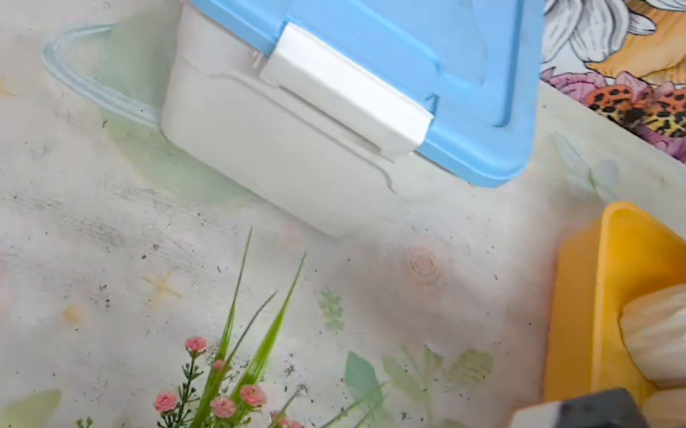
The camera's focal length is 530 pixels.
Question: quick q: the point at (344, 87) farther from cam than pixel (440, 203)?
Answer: Nope.

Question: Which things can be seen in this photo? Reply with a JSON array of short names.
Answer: ["storage box with lid", "open container with white contents", "flowers and grass-like blades", "colourful illustrated picture", "patterned surface"]

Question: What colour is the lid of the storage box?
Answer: The lid is light blue.

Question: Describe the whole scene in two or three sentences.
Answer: A pale tabletop or cloth with faded leaf and flower patterns holds a whitish storage box with a blue lid near the top. A yellow container with white contents sits at the right, and green blades with small pink flowers appear at the bottom. A colourful illustrated picture shows in the top right corner.

